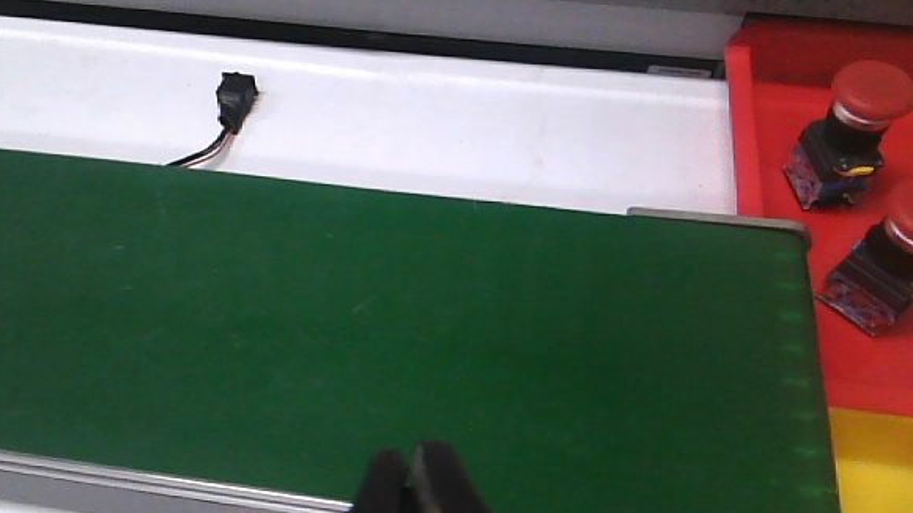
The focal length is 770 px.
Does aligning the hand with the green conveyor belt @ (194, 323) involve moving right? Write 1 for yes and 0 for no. 0
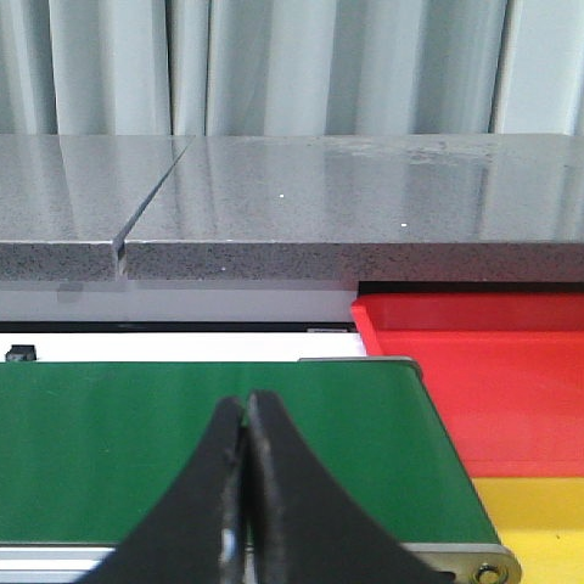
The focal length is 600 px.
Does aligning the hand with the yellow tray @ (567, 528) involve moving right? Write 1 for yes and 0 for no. 1
